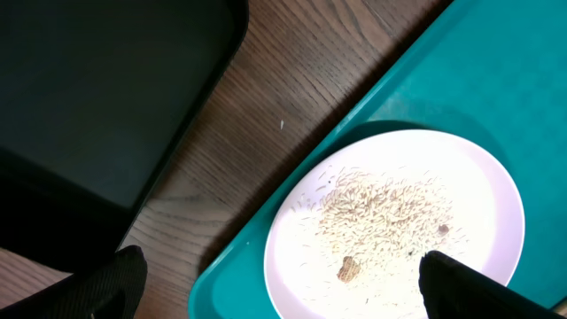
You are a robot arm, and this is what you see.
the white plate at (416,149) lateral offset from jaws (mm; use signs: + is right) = 90
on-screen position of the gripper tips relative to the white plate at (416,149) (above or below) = below
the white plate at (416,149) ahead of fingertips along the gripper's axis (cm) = 11
